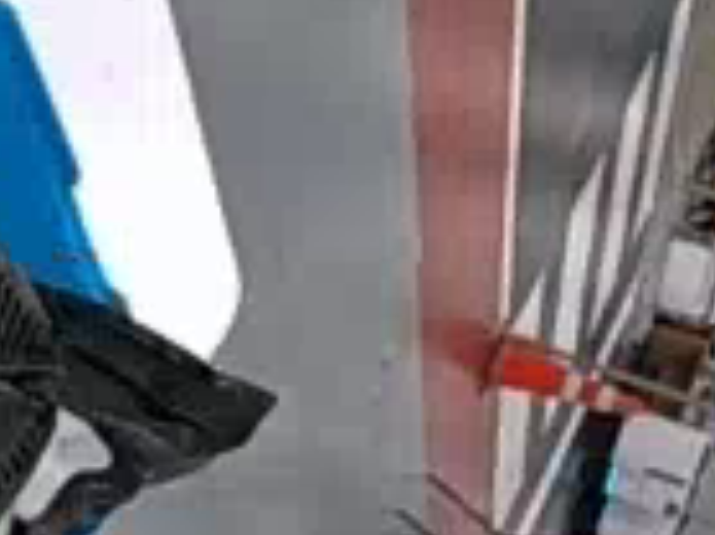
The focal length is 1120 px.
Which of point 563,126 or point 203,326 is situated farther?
point 563,126

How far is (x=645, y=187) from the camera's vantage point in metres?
7.526

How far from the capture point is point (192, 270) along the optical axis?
80.6 cm

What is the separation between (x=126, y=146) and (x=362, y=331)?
2995 millimetres

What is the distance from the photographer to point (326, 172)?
3.049 metres

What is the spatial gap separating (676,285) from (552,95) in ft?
17.359

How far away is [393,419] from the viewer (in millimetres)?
4239

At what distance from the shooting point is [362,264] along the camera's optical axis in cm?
348.9

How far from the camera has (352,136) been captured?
10.300ft

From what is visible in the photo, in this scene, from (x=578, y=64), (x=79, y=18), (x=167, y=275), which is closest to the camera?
(x=79, y=18)

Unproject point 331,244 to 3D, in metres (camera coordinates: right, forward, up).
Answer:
(-0.071, 3.252, 0.060)

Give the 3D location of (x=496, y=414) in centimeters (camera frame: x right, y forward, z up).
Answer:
(72.2, 571.1, -76.6)

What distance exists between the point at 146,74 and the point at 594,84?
4954 mm

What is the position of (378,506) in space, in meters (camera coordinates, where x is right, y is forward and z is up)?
(0.084, 4.387, -0.961)

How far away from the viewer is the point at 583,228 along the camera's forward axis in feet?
20.413

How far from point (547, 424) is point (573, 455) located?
5.163 ft

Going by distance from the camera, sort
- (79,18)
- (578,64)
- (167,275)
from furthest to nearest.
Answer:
1. (578,64)
2. (167,275)
3. (79,18)

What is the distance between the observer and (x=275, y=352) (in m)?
3.103

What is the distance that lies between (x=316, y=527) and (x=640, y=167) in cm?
416.0

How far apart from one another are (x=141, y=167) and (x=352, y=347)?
295.4 cm

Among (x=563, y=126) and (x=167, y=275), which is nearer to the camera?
(x=167, y=275)

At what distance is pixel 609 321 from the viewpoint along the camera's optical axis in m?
7.879
